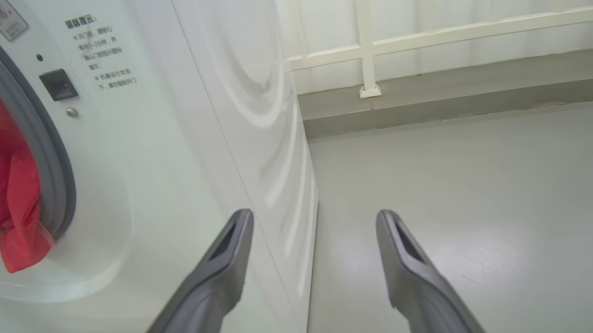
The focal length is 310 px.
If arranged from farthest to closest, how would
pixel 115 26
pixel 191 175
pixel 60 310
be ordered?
pixel 60 310 → pixel 191 175 → pixel 115 26

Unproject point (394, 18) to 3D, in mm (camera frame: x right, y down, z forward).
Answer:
(345, -522, 1135)

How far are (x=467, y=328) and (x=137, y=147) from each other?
25.7 centimetres

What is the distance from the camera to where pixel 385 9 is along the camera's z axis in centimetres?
112.4

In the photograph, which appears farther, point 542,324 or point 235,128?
point 542,324

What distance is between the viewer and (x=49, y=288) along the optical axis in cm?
41.3

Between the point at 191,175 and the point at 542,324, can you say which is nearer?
the point at 191,175

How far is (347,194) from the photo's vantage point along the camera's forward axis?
0.842 m

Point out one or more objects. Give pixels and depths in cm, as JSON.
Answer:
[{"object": "pale railing", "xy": [469, 23], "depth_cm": 111.3}]

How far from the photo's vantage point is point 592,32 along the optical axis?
1.124m

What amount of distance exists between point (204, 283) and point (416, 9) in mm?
1265

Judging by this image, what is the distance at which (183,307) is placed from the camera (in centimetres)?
6.8

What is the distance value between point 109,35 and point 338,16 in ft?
3.471

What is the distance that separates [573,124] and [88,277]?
47.34 inches

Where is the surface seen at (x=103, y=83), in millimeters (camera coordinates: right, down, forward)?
(-137, -59, 226)

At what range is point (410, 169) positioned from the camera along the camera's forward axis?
34.26 inches

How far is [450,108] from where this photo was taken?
104.5 centimetres

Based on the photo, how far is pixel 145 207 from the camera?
0.949 feet
